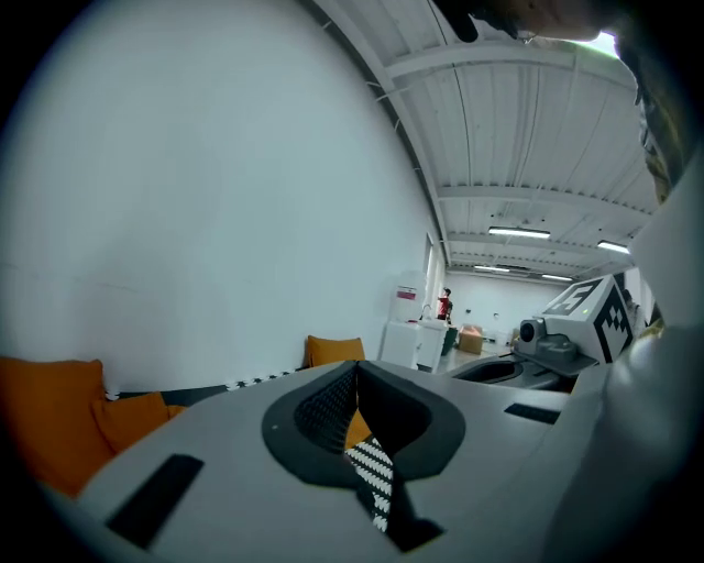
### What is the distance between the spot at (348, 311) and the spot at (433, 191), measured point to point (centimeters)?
Roughly 215.2 centimeters in a straight line.

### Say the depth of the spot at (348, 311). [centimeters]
Its depth is about 95.6 centimeters.

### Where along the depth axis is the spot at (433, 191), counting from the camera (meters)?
About 2.048 meters.

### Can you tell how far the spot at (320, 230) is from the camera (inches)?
Around 28.1 inches.

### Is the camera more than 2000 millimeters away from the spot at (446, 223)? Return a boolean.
True

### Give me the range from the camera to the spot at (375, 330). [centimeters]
Estimated at 129.0 centimeters.

